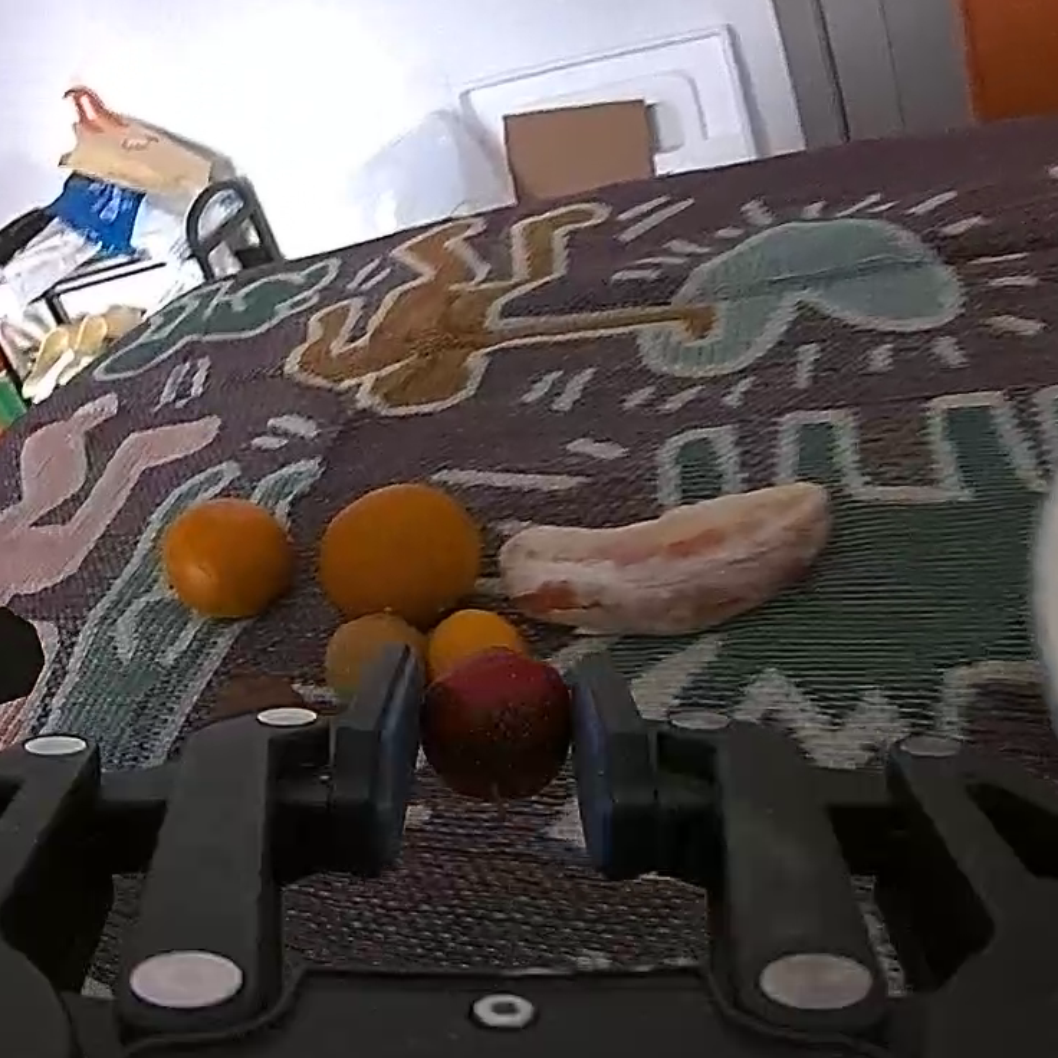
Going left to right through the image, is the dark red plum the first of the dark red plum and the peeled pomelo segment you would count?
A) no
B) yes
B) yes
If the dark red plum is to end up where the peeled pomelo segment is now, must it go right or left in the camera view?
A) left
B) right
B) right
With view-space z negative in front of the camera, would the dark red plum or the peeled pomelo segment have a z of smaller magnitude? Select the peeled pomelo segment or the dark red plum.
A) the dark red plum
B) the peeled pomelo segment
A) the dark red plum
Under the rule 'ignore the peeled pomelo segment unless it is the farther of it and the dark red plum from the lens', is the peeled pomelo segment ignored?
A) no
B) yes
A) no
